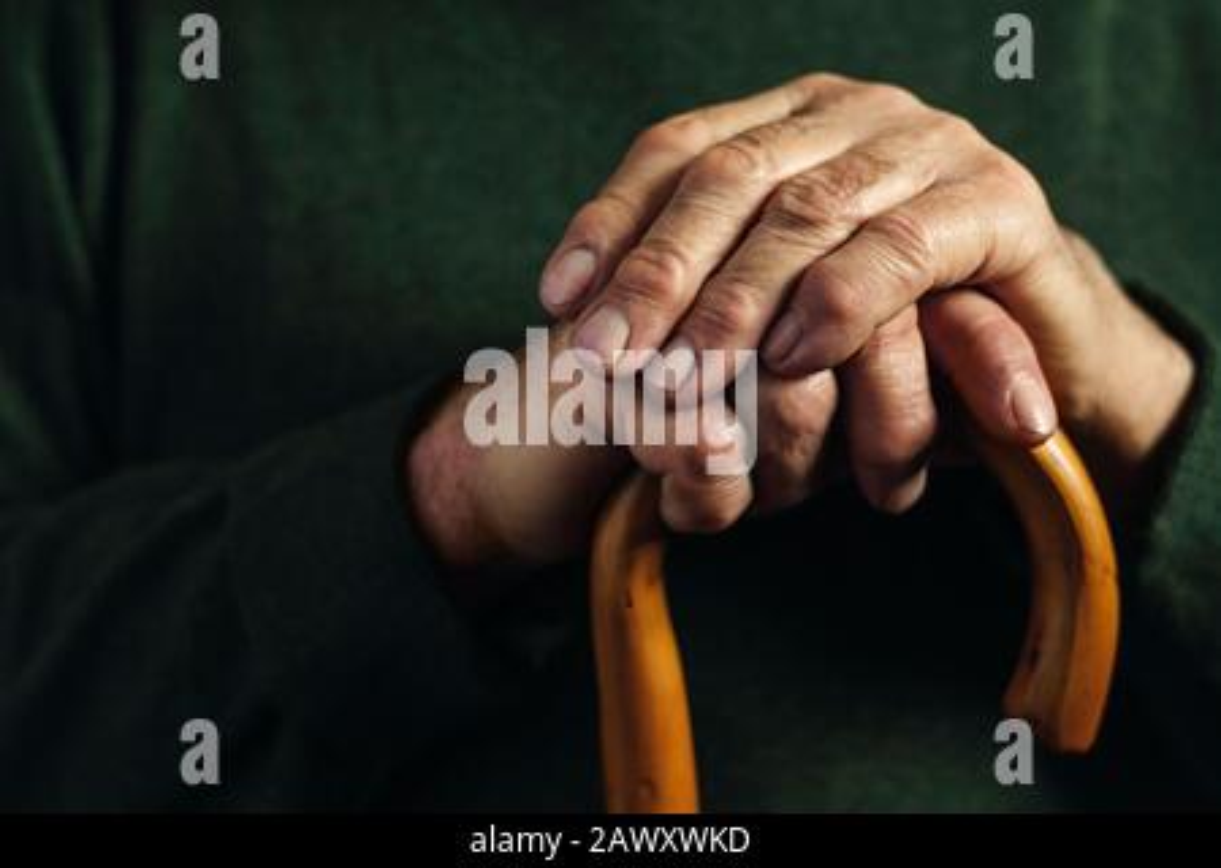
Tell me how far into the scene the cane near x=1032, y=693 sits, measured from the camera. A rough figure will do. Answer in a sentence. The cane near x=1032, y=693 sits 25 inches from the camera.
